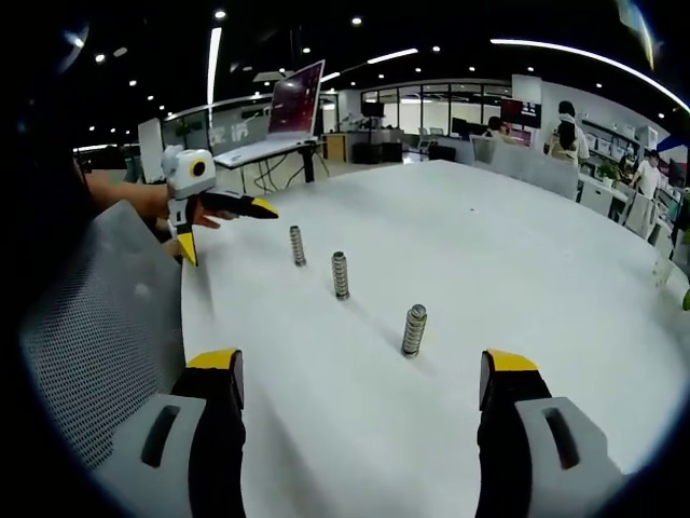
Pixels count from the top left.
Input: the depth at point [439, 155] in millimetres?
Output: 4773 mm
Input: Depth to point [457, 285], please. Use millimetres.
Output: 268 mm
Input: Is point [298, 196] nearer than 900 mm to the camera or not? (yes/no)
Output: yes
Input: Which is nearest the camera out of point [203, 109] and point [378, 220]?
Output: point [378, 220]
